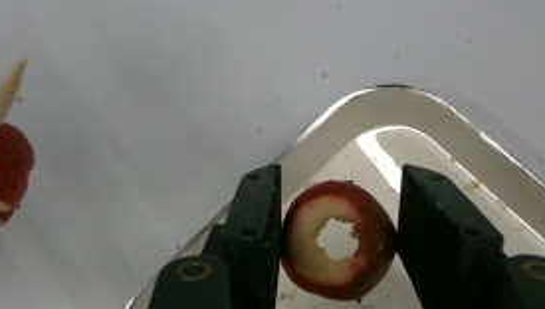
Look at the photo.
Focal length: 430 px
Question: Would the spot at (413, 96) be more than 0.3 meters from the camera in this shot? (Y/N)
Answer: N

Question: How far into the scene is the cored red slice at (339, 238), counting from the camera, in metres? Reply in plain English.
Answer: 0.153 meters or so.

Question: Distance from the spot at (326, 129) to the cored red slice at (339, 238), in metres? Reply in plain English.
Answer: About 0.040 meters, straight-line.

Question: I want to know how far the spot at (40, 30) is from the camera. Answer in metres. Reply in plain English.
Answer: Depth: 0.237 meters.

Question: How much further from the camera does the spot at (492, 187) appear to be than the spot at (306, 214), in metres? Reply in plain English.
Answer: About 0.056 meters.

